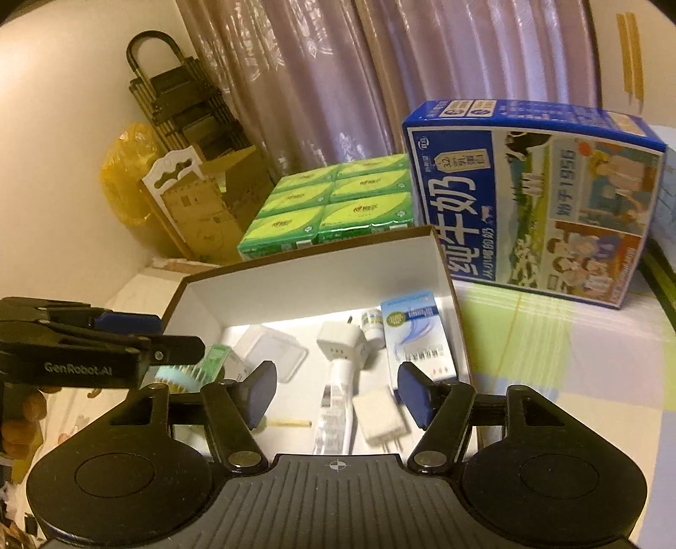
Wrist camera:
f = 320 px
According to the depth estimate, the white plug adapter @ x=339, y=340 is 13.1 inches from the camera.
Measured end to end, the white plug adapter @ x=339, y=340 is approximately 2.3 inches.
